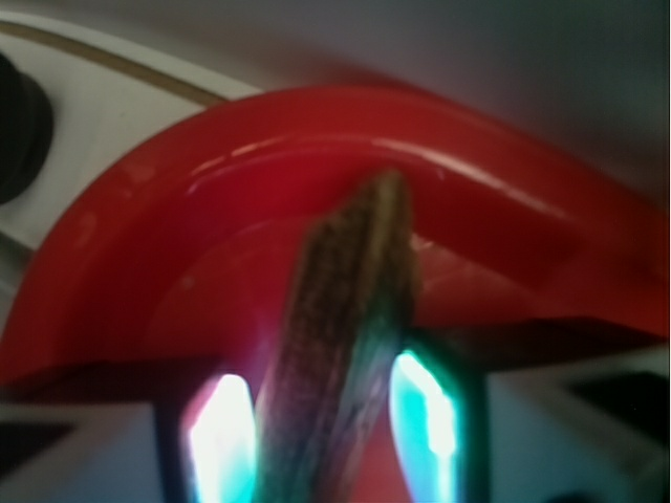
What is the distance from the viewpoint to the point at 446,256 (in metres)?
0.06

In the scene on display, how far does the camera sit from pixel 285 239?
0.06 metres

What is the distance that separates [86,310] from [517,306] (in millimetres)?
74

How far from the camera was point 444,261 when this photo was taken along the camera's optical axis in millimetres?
61

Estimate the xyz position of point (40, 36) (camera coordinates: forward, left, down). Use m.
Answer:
(0.067, 0.061, -0.048)

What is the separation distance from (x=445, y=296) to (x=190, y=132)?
5.0 cm

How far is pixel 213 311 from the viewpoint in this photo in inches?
2.48

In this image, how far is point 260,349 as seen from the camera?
6.3cm

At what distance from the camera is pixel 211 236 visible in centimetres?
6.1

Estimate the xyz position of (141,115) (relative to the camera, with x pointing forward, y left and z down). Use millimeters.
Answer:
(66, 35, -28)

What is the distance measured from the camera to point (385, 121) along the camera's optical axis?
50mm

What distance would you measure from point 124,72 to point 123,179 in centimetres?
3.1

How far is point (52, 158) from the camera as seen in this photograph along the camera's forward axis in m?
0.07

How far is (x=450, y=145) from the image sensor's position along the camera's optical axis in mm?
49

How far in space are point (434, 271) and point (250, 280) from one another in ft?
0.11

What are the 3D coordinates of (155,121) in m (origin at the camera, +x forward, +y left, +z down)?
(0.066, 0.032, -0.026)

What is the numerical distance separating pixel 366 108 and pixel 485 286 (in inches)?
1.46

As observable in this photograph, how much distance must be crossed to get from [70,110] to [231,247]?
44 mm
